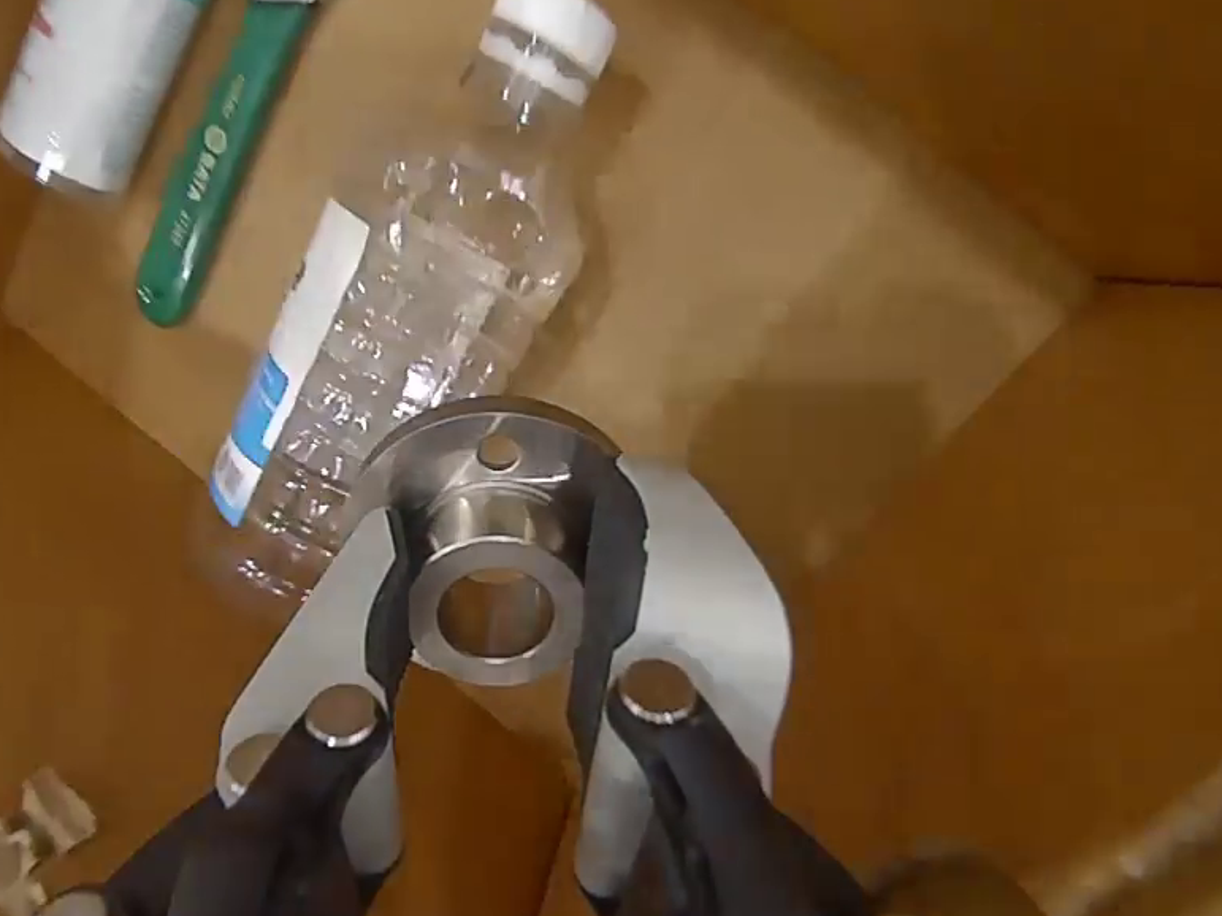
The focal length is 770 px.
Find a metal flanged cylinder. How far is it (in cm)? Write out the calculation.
Position in the image: (490, 488)
Endpoints: (445, 673), (503, 398)
Size in pixels = sqrt((503 - 445)**2 + (673 - 398)**2) = 281 px
Real size ~ 4.6 cm
Depth = focal length * real size / size in pixels = 770 * 4.6 / 281 = 12.6 cm
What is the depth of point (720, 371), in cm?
22.0
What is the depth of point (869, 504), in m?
0.217
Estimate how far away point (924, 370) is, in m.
0.203
